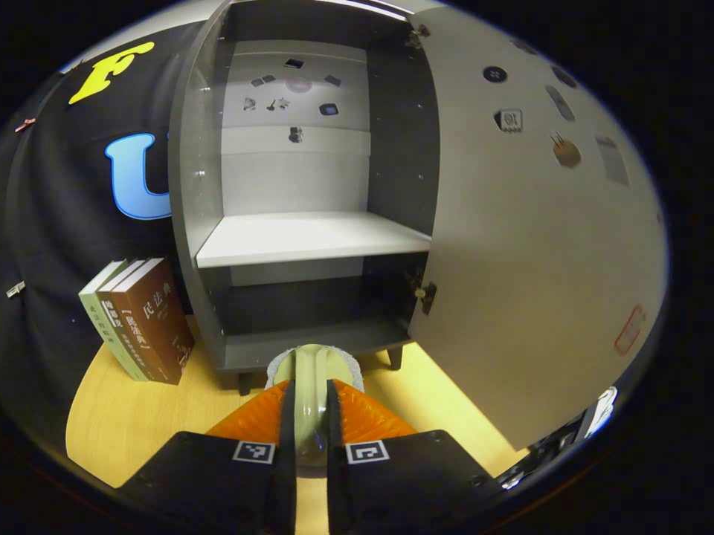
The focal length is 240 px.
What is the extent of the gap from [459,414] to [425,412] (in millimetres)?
81

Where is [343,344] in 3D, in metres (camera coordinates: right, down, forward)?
(-0.020, 0.147, 0.383)

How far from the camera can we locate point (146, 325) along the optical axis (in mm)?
281

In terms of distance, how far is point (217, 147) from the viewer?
1.171 feet

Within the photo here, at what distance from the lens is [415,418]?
1.194 feet

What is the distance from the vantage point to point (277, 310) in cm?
44.9

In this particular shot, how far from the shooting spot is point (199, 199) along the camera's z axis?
0.26 metres

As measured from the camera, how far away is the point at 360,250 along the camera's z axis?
0.31m

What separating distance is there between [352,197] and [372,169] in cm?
9.5

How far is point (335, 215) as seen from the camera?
0.51 meters

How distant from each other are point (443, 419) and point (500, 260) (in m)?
0.36

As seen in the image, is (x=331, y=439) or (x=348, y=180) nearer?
(x=331, y=439)

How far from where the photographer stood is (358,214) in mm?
540

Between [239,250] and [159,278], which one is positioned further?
[159,278]

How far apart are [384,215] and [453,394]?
18.75 inches

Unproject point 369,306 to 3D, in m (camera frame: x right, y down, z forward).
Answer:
(0.028, 0.094, 0.503)

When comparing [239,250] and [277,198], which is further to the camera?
[277,198]
